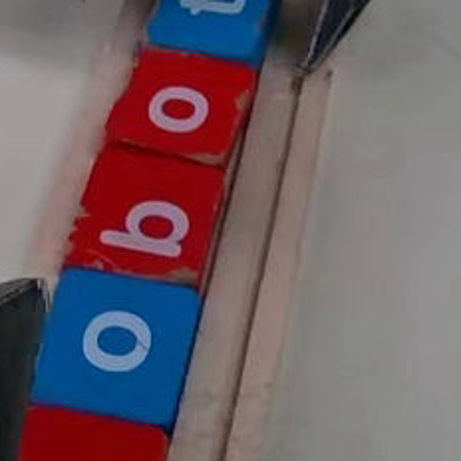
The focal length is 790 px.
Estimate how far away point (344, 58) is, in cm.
21.5
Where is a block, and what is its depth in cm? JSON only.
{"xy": [118, 338], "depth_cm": 16.5}
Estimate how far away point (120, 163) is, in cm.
18.4
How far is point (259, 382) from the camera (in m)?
0.170
